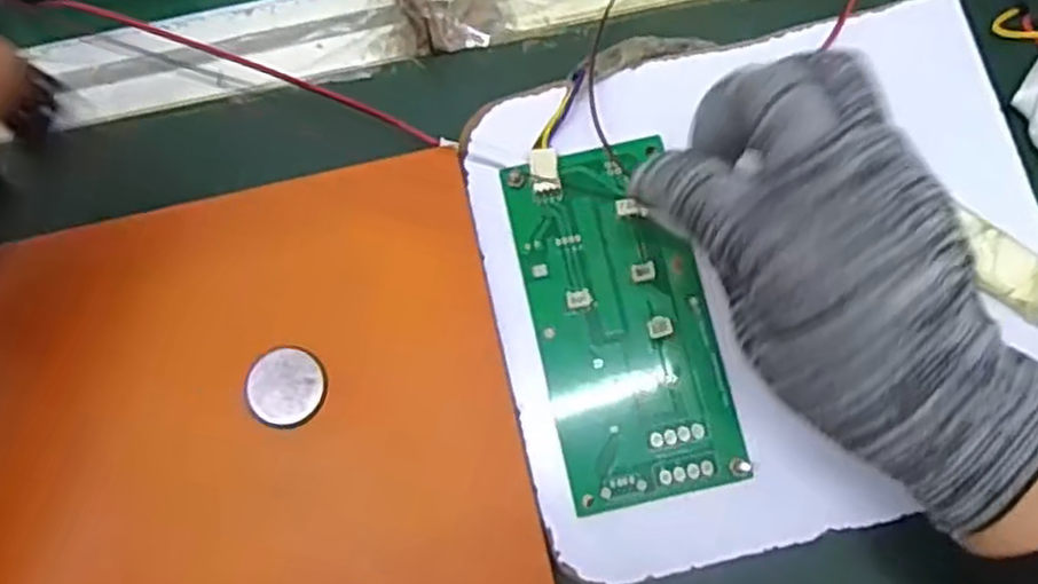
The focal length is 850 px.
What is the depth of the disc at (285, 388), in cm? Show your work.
Endpoints: (244, 387), (327, 387)
True size ~ 3.0 cm
Size in pixels = 327 - 244 = 83 px
Depth = focal length * true size / size in pixels = 850 * 3.0 / 83 = 30.7 cm
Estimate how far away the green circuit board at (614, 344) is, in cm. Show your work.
Endpoints: (526, 165), (610, 511)
True size ~ 13.3 cm
Size in pixels = sqrt((610 - 526)**2 + (511 - 165)**2) = 356 px
Depth = focal length * true size / size in pixels = 850 * 13.3 / 356 = 31.8 cm
